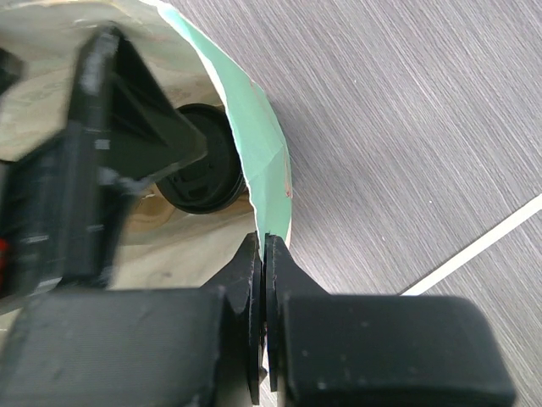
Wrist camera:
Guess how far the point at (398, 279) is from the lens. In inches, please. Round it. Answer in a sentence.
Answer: From where the picture was taken, the point at (398, 279) is about 14 in away.
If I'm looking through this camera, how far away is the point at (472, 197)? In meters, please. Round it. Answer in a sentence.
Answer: The depth of the point at (472, 197) is 0.35 m.
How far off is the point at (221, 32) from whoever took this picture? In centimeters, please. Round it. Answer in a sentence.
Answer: The point at (221, 32) has a depth from the camera of 37 cm.
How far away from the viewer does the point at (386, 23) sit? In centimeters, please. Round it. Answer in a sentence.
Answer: The camera sees the point at (386, 23) at a depth of 36 cm.
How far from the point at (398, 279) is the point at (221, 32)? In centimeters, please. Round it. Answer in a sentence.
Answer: In the real scene, the point at (221, 32) and the point at (398, 279) are separated by 34 cm, point to point.
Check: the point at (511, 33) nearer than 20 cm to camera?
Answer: no
